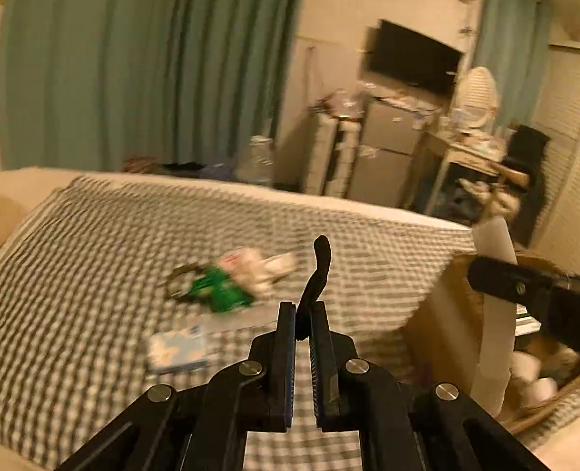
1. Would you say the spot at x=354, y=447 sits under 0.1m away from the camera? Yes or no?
No
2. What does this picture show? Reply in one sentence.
A robot gripper's black fingers reach over a checkered cloth with a few small blurry items on it, beside an open box, in a room with green curtains.
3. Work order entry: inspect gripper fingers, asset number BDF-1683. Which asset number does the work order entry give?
BDF-1683
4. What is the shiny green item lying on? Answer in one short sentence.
The shiny green item is lying on a checkered cloth.
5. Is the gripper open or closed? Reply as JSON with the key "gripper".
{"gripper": "closed"}
